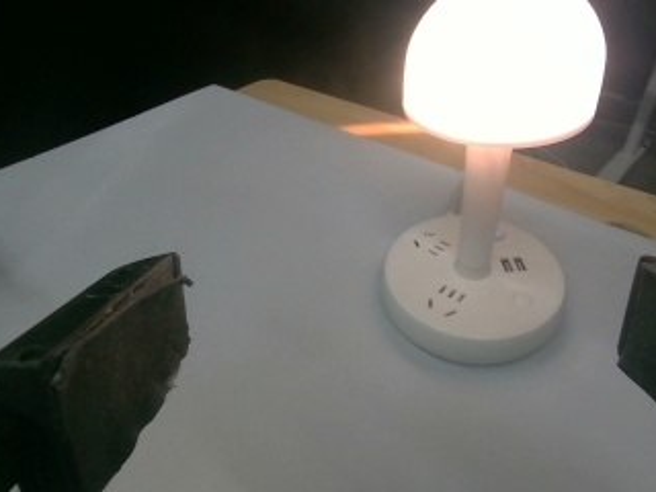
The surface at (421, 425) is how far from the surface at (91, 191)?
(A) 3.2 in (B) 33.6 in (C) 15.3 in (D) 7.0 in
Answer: (C) 15.3 in
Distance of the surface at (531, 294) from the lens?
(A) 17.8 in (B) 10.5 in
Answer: (B) 10.5 in
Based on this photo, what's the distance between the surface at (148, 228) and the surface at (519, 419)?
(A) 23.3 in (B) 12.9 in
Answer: (B) 12.9 in
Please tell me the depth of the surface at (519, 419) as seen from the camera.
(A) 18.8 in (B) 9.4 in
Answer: (B) 9.4 in
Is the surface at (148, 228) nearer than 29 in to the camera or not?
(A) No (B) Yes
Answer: (B) Yes
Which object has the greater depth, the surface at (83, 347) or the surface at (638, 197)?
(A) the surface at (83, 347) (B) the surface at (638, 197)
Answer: (B) the surface at (638, 197)
